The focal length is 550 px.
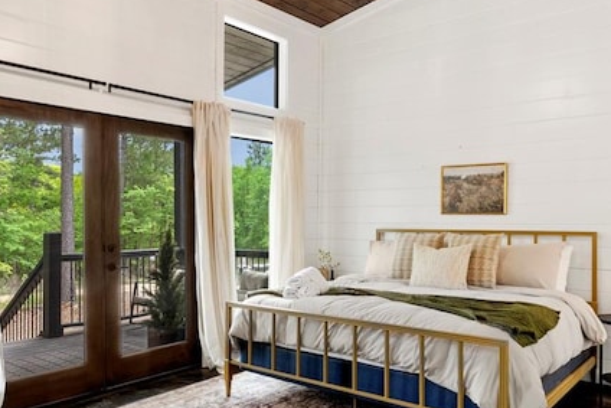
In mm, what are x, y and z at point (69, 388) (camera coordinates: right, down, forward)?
(-1608, 1259, 3692)

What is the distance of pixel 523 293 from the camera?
12.8 feet

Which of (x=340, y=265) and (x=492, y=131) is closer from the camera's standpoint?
(x=492, y=131)

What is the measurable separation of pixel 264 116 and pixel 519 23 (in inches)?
93.0

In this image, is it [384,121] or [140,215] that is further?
[384,121]

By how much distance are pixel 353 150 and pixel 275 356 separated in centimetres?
271

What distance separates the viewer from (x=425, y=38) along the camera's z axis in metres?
5.25

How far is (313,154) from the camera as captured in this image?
5.85 meters

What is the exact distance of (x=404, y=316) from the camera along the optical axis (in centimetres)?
310

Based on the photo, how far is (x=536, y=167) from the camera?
4.59m

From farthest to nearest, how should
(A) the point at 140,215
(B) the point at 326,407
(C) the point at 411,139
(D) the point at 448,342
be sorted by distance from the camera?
(C) the point at 411,139, (A) the point at 140,215, (B) the point at 326,407, (D) the point at 448,342

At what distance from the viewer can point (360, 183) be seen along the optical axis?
565 cm

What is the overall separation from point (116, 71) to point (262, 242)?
2138 millimetres

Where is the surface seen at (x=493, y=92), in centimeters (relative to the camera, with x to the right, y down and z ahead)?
(164, -96, 483)

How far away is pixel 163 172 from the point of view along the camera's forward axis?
14.4 ft

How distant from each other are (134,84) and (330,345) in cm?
238

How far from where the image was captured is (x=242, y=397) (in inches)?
147

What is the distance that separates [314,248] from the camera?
5.84 meters

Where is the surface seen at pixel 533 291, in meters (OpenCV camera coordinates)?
(1.63, 0.63, 3.93)

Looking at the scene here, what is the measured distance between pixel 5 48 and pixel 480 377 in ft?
10.8

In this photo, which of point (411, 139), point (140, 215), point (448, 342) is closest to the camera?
point (448, 342)

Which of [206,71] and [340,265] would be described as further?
[340,265]

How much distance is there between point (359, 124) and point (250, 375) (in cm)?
276
